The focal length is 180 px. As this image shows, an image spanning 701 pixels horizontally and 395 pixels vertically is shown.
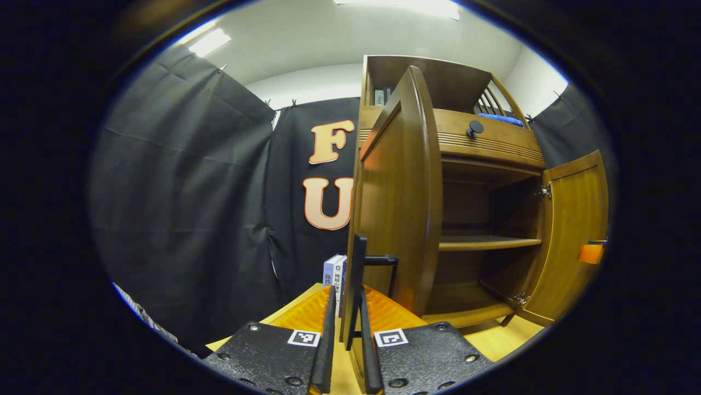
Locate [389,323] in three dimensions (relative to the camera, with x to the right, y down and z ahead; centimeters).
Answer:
(2.2, 7.6, 7.2)

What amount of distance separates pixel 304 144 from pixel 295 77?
55.59 inches

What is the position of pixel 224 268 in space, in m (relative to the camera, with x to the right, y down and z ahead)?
(-0.629, 0.392, 0.666)

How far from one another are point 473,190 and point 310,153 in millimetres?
884

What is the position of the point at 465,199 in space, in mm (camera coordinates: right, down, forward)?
(482, -5, 607)

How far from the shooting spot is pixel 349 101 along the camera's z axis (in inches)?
39.20

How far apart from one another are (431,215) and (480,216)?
0.69 metres

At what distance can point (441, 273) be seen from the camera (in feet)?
2.00

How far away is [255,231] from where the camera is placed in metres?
0.87

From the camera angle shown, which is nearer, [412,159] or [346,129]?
[412,159]

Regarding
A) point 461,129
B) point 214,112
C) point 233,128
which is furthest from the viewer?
point 233,128

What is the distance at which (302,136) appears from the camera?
40.24 inches

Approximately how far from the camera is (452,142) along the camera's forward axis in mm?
334

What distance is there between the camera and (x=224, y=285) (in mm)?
633

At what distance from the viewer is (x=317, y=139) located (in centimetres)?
98.1

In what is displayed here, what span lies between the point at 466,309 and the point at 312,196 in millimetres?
939

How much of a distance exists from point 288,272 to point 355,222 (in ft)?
2.75

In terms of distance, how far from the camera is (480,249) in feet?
0.99

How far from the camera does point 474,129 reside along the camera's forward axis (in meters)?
0.29

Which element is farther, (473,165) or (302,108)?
(302,108)

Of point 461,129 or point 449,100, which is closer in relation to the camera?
point 461,129

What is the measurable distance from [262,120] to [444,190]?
118.8cm

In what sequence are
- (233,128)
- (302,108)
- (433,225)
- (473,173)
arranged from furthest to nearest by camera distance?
(302,108) > (233,128) > (473,173) > (433,225)
